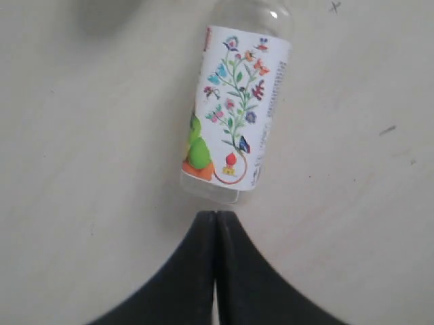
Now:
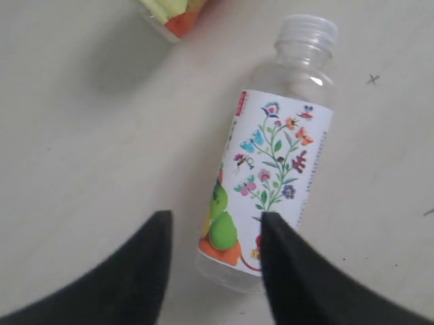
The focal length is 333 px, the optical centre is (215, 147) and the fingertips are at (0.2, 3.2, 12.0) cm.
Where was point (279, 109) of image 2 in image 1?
[238, 43]
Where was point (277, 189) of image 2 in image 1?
[240, 115]
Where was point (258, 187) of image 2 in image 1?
[224, 114]
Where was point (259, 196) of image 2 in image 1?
[226, 122]
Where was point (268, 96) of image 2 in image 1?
[228, 31]
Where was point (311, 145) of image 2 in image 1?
[268, 74]
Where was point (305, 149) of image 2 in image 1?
[263, 78]
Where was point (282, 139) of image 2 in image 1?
[242, 71]
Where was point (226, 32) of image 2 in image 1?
out of view
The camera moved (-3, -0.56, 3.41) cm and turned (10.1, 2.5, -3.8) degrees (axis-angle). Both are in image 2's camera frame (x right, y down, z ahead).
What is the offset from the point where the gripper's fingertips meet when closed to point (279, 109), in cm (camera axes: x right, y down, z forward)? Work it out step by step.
Same point in image 1: (238, 43)
Lens distortion: small
Corrected for the turn = (238, 43) rotated by (-10.1, -2.5, 3.8) degrees = (227, 106)
Parallax in x = 227 − 279 = -52 px
Pixels from centre = 227 − 215 = 12 px
Depth = (focal length × move right − pixels from centre × move ahead) ÷ parallax = (333 × (-3) − 12 × 3.41) ÷ (-52) = (-999 − 40.92) ÷ (-52) = -1039.92 ÷ (-52) = 20.0 cm
Right of the camera = (x − centre x) × depth ÷ focal length = (279 − 215) × 20.0 ÷ 333 = 3.8 cm
Down from the camera = (y − centre y) × depth ÷ focal length = (109 − 147) × 20.0 ÷ 333 = -2.3 cm
From the fingertips = (right, down, depth) − fingertips = (3.8, -2.3, 20.0) − (0.2, 3.2, 12.0) = (3.6, -5.5, 8.0) cm
Between the fingers? no
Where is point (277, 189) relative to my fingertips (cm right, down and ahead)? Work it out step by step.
Same point in image 1: (240, 115)
Lens distortion: small
Corrected for the turn = (240, 115) rotated by (-10.1, -2.5, 3.8) degrees = (225, 175)
Parallax in x = 225 − 277 = -52 px
Pixels from centre = 225 − 215 = 10 px
Depth = (focal length × move right − pixels from centre × move ahead) ÷ parallax = (333 × (-3) − 10 × 3.41) ÷ (-52) = (-999 − 34.1) ÷ (-52) = -1033.1 ÷ (-52) = 19.9 cm
Right of the camera = (x − centre x) × depth ÷ focal length = (277 − 215) × 19.9 ÷ 333 = 3.7 cm
Down from the camera = (y − centre y) × depth ÷ focal length = (189 − 147) × 19.9 ÷ 333 = 2.5 cm
From the fingertips = (right, down, depth) − fingertips = (3.7, 2.5, 19.9) − (0.2, 3.2, 12.0) = (3.5, -0.7, 7.9) cm
Between the fingers? no
